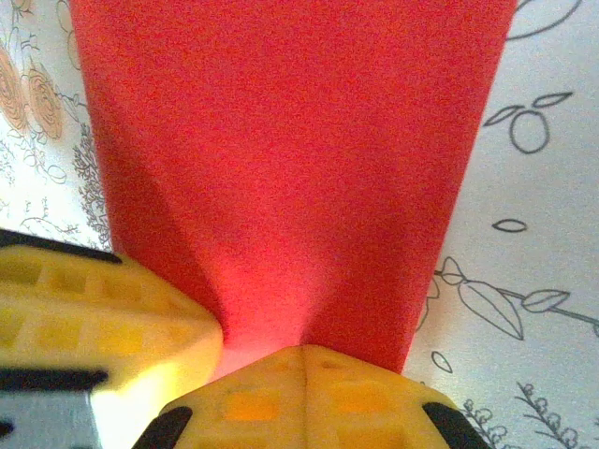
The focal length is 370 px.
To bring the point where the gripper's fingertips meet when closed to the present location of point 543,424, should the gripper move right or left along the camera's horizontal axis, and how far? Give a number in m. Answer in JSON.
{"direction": "right", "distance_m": 0.039}

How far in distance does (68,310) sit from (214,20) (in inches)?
2.79

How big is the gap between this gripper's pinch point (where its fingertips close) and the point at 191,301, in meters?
0.039

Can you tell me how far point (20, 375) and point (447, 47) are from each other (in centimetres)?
9.0

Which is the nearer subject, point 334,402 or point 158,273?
point 334,402

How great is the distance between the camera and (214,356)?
0.104 m

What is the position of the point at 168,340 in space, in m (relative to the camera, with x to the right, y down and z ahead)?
(-0.033, 0.028, 0.089)

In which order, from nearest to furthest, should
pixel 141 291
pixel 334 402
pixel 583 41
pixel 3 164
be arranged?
pixel 583 41 → pixel 334 402 → pixel 141 291 → pixel 3 164

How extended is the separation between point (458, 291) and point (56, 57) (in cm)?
14.5

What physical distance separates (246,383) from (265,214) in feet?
0.117

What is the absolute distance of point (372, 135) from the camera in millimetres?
61

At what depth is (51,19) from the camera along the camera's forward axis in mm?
118

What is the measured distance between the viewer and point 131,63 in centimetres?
9.6

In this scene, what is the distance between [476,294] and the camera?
60mm

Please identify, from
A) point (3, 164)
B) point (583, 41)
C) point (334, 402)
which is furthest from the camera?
point (3, 164)

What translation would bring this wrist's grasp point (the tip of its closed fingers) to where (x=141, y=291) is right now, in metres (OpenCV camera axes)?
(-0.046, -0.017, 0.008)

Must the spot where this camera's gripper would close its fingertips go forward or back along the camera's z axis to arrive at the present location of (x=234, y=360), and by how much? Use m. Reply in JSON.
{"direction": "forward", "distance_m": 0.018}

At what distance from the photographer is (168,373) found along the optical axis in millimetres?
84

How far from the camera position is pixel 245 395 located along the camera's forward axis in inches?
2.73

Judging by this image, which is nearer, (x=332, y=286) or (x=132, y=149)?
(x=332, y=286)

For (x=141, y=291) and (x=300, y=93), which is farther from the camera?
(x=141, y=291)

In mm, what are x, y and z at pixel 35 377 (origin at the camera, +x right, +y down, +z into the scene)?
(-49, 28, 66)

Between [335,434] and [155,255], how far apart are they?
0.278ft

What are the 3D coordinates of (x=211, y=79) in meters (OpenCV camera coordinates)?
(-0.020, -0.032, 0.080)

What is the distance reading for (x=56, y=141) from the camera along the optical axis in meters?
0.148

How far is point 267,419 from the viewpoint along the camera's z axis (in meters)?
0.060

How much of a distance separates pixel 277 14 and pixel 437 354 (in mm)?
69
